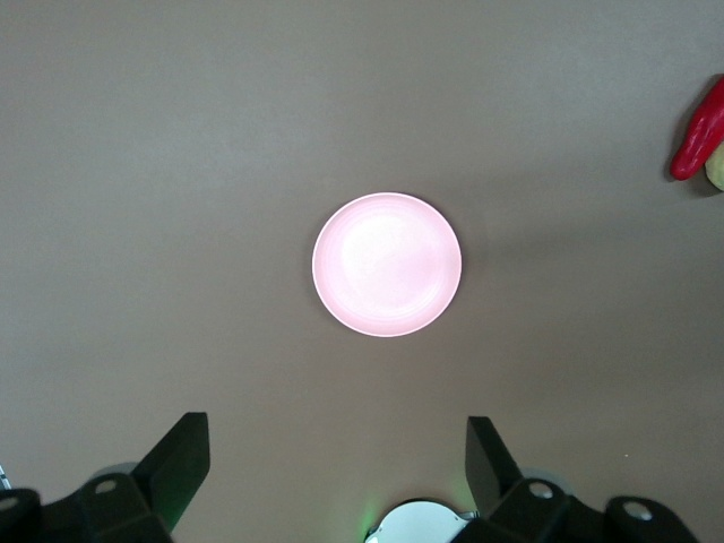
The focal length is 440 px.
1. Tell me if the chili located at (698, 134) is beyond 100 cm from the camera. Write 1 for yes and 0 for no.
0
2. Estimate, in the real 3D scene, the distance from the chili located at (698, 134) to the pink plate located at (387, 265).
41.8 cm
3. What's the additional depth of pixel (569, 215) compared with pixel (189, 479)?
45.4 cm
